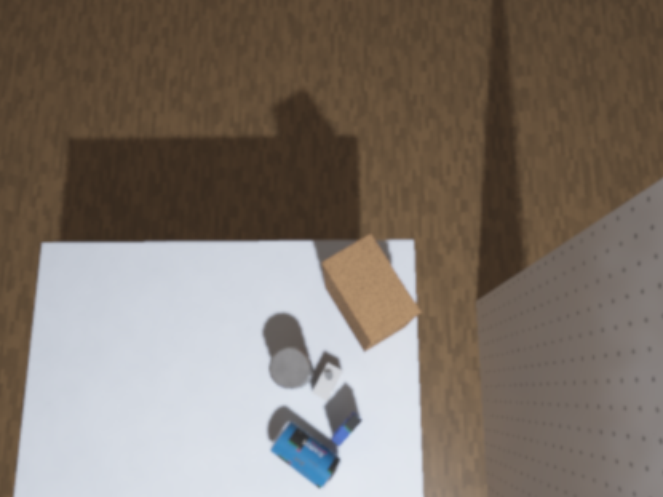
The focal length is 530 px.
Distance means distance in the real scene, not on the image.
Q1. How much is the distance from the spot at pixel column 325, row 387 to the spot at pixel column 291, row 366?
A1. 3.8 in

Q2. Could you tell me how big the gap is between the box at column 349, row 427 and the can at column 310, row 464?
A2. 0.7 in

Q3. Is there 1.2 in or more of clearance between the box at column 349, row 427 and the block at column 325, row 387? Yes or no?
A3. Yes

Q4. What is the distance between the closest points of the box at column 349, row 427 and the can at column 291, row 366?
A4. 3.9 in

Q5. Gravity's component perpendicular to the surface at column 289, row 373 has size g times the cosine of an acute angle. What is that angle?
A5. 0 deg

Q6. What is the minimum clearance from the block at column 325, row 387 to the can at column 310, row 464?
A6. 2.5 in

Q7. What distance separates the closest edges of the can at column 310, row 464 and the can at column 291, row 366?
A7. 2.2 in

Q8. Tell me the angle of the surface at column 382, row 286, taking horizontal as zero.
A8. 0 deg

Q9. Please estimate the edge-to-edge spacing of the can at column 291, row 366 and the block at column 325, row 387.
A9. 0.6 in

